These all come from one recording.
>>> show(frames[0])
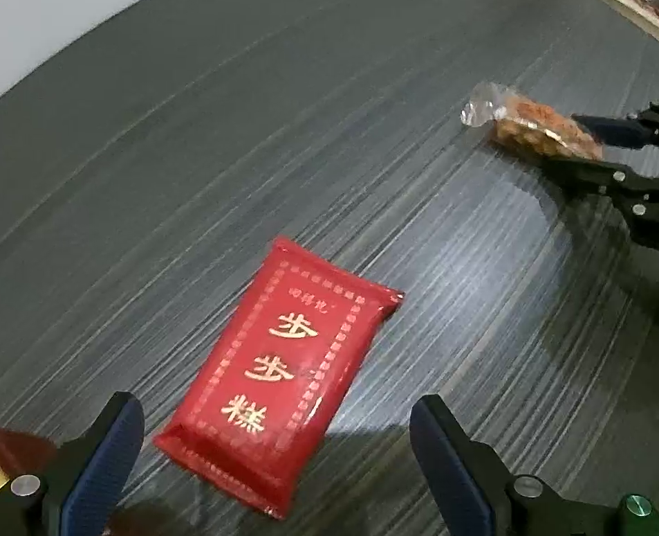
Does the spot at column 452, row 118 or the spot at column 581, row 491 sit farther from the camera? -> spot at column 452, row 118
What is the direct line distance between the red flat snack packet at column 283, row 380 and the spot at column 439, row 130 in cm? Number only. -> 16.9
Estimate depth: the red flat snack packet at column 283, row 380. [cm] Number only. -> 15.8
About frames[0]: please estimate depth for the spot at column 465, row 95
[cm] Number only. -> 25.4
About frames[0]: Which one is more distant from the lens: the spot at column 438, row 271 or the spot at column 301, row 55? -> spot at column 301, row 55
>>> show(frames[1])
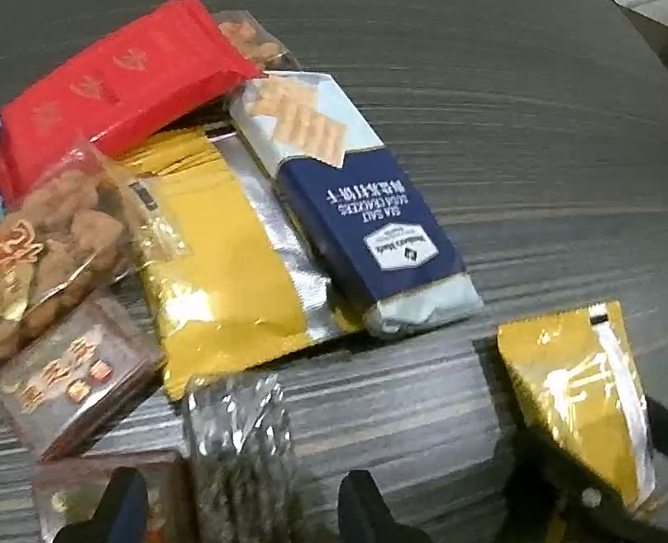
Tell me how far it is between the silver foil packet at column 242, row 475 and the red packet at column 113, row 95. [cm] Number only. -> 15.2
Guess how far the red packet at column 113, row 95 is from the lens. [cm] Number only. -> 18.3
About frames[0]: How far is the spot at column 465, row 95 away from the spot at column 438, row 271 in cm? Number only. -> 13.3
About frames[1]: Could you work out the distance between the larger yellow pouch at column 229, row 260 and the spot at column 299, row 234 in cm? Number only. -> 3.1
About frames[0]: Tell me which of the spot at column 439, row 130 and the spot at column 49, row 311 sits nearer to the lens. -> spot at column 49, row 311
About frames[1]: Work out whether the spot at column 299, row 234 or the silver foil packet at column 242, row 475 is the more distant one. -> spot at column 299, row 234
